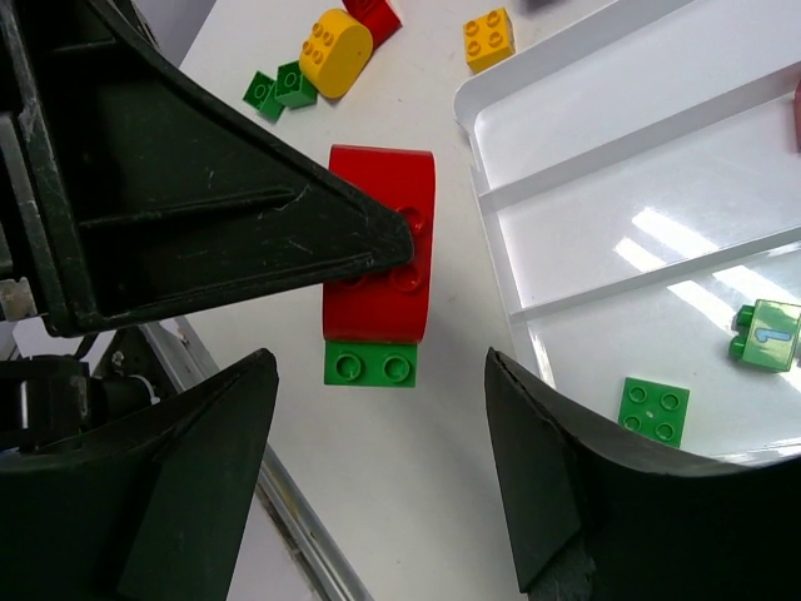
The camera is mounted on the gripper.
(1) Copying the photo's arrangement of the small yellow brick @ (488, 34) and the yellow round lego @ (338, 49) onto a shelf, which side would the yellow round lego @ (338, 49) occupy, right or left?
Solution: Left
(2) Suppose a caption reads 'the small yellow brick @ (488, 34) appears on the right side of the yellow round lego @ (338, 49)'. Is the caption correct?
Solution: Yes
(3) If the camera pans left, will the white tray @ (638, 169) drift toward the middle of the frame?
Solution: No
